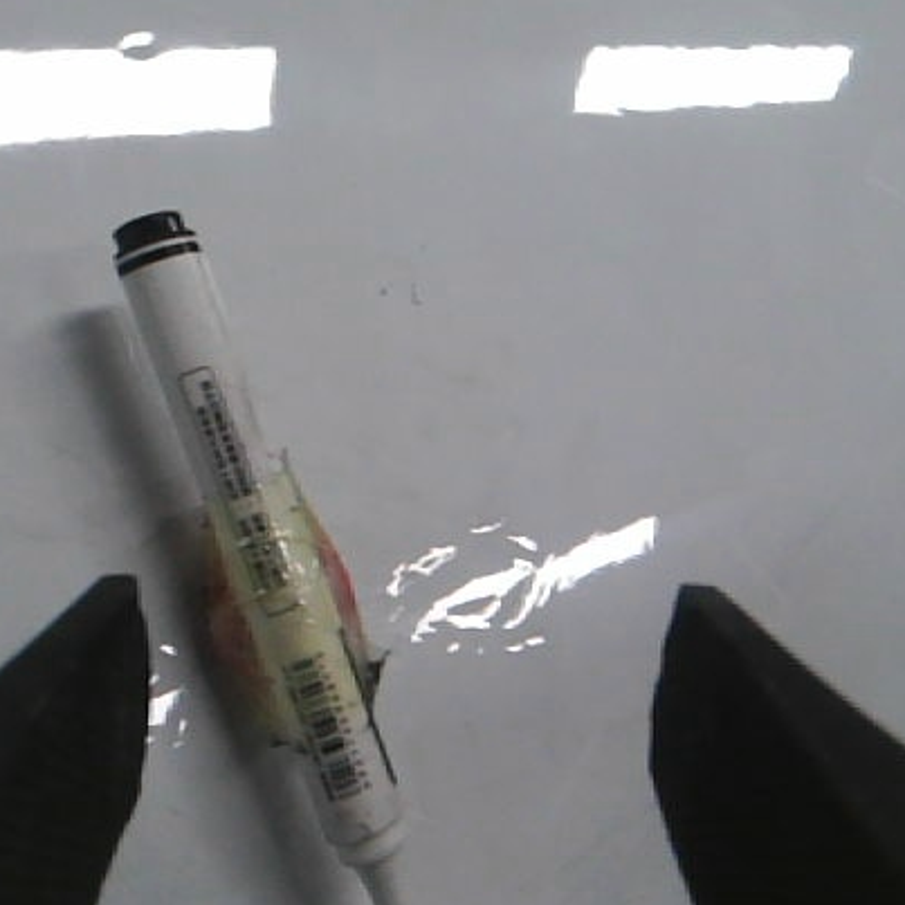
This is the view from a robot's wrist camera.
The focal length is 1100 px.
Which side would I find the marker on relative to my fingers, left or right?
left

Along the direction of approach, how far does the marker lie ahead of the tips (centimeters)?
6.6

